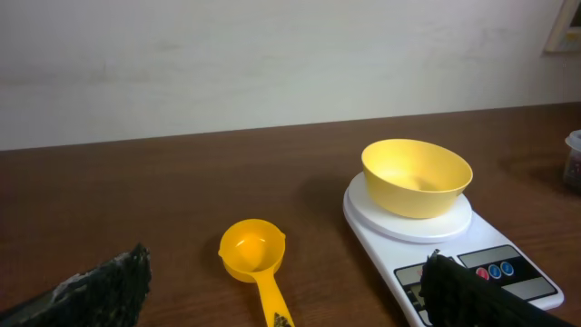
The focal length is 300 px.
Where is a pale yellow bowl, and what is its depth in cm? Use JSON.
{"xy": [418, 175], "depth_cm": 38.5}
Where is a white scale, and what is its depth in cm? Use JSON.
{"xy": [400, 239], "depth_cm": 30.9}
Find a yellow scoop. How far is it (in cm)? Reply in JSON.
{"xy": [251, 252], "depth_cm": 31.5}
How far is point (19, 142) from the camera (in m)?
0.53
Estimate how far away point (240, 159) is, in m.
0.51
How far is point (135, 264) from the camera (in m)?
0.09
